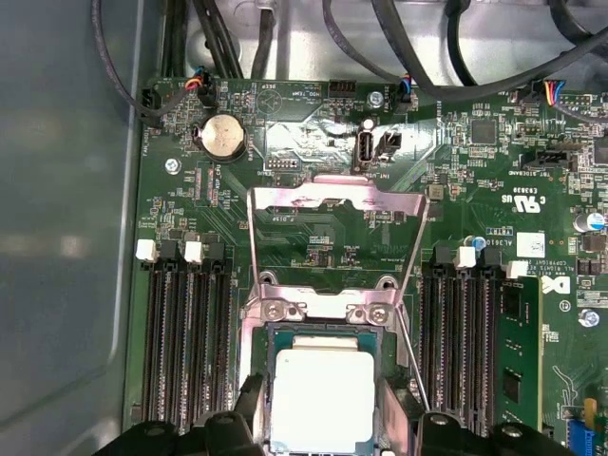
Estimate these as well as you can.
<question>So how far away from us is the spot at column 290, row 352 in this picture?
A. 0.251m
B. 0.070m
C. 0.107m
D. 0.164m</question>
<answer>D. 0.164m</answer>
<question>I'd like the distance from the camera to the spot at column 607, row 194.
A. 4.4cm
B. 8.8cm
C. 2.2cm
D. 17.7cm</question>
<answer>D. 17.7cm</answer>
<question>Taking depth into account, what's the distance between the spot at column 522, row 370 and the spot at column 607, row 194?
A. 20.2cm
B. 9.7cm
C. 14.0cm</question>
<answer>B. 9.7cm</answer>
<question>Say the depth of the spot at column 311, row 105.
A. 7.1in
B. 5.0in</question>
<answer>A. 7.1in</answer>
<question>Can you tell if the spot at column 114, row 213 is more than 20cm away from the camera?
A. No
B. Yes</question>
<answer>A. No</answer>
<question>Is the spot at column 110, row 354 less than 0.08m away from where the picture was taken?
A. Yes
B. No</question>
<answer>B. No</answer>
